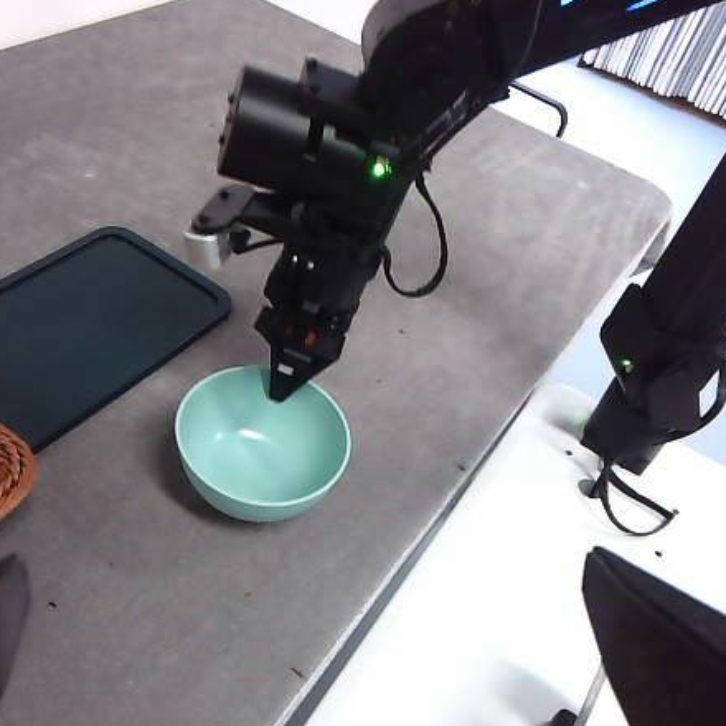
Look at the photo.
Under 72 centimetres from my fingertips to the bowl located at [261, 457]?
yes
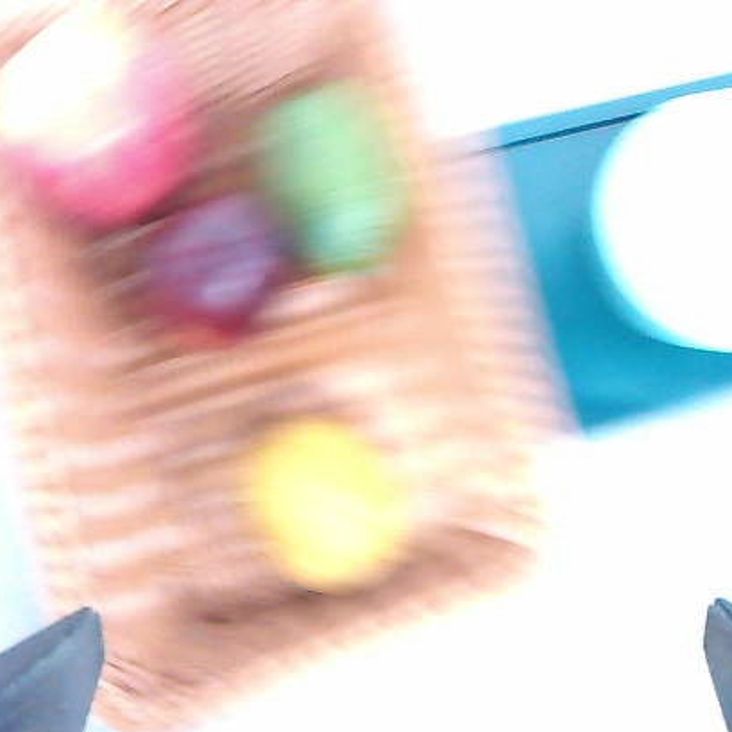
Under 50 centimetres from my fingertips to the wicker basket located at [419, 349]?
yes
